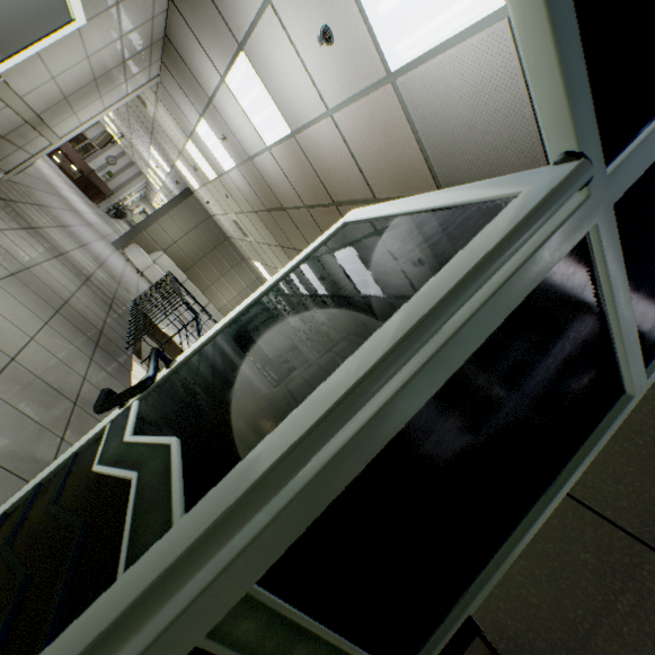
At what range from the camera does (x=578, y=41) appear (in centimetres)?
64

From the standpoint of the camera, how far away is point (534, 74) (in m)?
0.68

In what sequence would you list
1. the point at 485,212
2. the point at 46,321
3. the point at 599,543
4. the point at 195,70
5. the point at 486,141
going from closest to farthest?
the point at 485,212, the point at 599,543, the point at 486,141, the point at 46,321, the point at 195,70

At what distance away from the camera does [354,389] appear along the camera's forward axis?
0.60 meters

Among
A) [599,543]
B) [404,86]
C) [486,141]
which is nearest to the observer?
[599,543]

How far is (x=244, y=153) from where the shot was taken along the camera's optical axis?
6.10 m

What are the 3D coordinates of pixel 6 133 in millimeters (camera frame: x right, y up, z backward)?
(-4294, 2597, -4726)

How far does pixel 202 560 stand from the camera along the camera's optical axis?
0.54 meters

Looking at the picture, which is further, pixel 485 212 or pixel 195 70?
pixel 195 70

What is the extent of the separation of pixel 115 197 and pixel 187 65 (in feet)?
66.1

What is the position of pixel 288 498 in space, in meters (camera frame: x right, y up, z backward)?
(-0.07, -0.29, -0.62)

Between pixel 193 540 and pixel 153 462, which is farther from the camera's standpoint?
pixel 153 462

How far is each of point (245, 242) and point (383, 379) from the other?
12.1m

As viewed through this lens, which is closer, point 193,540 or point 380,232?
point 193,540

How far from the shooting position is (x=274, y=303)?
129 centimetres

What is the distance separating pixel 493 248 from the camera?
667 millimetres

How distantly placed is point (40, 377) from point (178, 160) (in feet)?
33.5

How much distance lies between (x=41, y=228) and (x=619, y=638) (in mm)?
7585

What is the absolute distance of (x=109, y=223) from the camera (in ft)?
59.7

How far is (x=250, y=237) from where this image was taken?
10388 millimetres

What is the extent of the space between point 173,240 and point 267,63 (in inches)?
418

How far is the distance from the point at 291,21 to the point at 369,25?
94 cm

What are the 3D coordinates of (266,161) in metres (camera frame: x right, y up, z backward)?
(-0.96, 2.61, -5.58)
